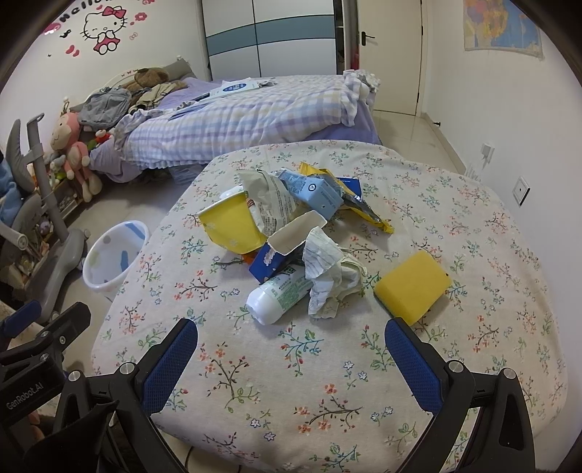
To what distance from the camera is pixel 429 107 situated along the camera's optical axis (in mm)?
1772

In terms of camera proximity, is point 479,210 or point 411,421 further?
point 479,210

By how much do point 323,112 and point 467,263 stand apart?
0.449 metres

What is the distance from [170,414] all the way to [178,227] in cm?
29.8

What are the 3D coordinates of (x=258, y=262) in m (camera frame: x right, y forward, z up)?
(-0.034, 0.223, -0.006)

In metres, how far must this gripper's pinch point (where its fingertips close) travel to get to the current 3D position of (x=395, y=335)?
0.059

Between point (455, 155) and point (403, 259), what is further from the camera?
point (455, 155)

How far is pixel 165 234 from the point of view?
13.96 inches

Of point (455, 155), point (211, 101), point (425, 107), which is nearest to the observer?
point (211, 101)

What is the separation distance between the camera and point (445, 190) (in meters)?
0.385

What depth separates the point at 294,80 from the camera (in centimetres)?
111.4

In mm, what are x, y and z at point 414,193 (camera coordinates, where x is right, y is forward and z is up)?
(237, 378, 123)

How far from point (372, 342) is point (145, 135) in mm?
1102

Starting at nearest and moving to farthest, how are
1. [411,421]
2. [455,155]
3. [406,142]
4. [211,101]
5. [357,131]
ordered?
[411,421]
[357,131]
[211,101]
[455,155]
[406,142]

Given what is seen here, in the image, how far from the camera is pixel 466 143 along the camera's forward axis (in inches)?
39.21

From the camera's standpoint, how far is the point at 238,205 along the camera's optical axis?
0.807 ft

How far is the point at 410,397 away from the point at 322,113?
56.8 centimetres

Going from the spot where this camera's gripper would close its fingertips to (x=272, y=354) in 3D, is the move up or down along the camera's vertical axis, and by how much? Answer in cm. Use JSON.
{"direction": "down", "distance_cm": 6.2}

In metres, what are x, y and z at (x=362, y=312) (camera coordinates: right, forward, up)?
(0.076, 0.233, -0.061)

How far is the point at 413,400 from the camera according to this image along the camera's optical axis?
162mm

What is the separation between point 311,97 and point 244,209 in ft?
1.424

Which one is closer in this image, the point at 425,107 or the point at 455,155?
the point at 455,155

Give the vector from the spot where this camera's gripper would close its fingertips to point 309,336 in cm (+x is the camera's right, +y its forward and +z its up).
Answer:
(1.6, 9.2, -4.6)

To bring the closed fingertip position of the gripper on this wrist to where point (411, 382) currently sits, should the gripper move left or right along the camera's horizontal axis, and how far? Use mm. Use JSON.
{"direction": "right", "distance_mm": 49}

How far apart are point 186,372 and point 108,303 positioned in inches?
28.13

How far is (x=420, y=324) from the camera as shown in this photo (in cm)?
21.7

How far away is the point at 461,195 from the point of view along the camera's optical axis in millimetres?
370
